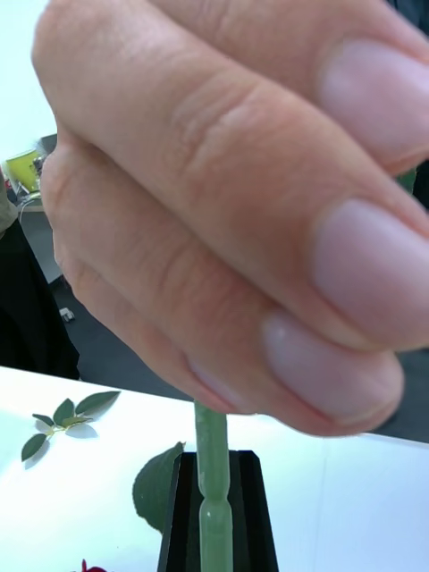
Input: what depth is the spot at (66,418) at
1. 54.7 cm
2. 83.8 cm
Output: 1. 54.7 cm
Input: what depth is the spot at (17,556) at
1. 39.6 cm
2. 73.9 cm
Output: 1. 39.6 cm
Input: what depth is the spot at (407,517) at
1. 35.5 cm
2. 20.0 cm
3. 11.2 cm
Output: 1. 35.5 cm
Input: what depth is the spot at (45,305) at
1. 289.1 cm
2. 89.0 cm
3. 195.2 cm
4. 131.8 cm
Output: 4. 131.8 cm
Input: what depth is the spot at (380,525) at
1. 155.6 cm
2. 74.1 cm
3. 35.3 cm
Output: 3. 35.3 cm
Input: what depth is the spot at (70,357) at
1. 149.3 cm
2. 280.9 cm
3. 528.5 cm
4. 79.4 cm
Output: 1. 149.3 cm
